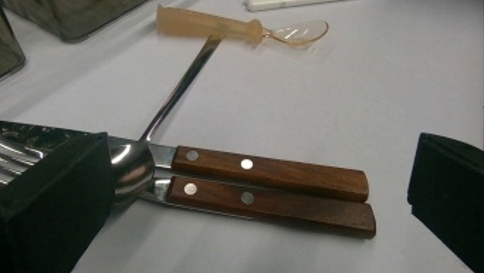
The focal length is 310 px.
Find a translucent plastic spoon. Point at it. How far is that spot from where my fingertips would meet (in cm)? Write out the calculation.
Where the fingertips would meet: at (258, 143), depth ≈ 11.4 cm
Translucent plastic spoon: at (180, 22), depth ≈ 22.6 cm
Forward = object depth - fingertip depth = 22.6 - 11.4 = 11.2 cm
Right of the fingertips ≈ -4.8 cm
Down from the fingertips ≈ -8.1 cm
Straight-line distance = √(forward² + right² + down²) = √(11.2² + (-4.8)² + (-8.1)²) = 14.6 cm
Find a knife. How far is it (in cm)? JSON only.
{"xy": [330, 182], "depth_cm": 15.0}
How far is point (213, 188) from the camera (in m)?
0.14
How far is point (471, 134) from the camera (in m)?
0.20
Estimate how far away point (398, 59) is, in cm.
24.9
